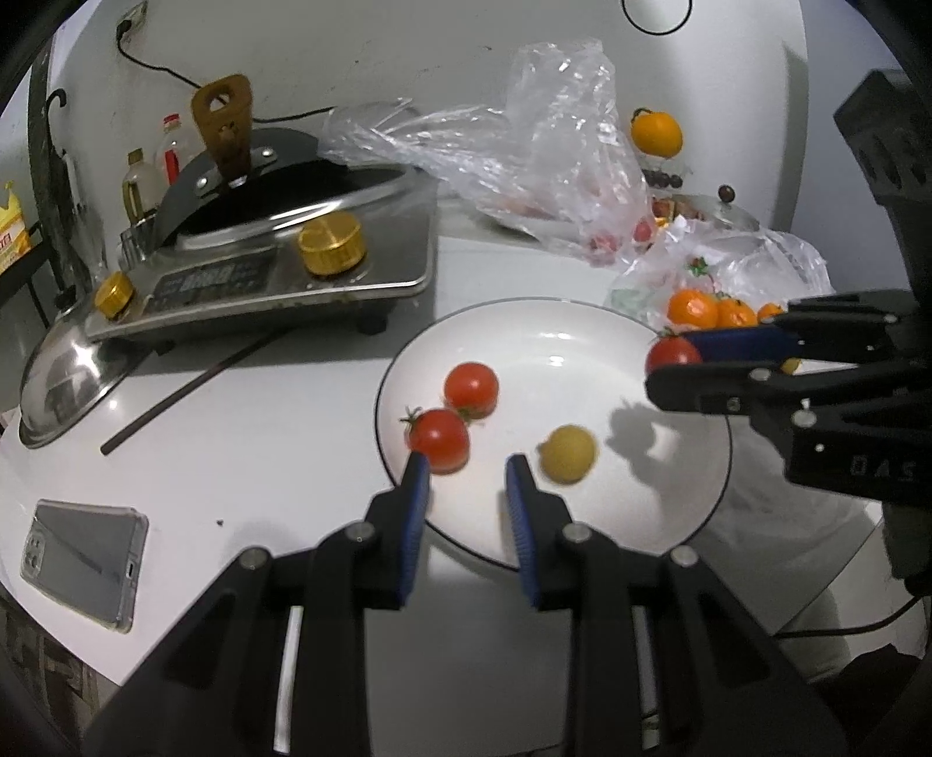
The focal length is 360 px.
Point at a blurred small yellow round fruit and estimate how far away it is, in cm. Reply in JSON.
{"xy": [567, 455], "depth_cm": 14.0}
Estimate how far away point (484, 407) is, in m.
0.178
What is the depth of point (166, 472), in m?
0.160
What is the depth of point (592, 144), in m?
0.320
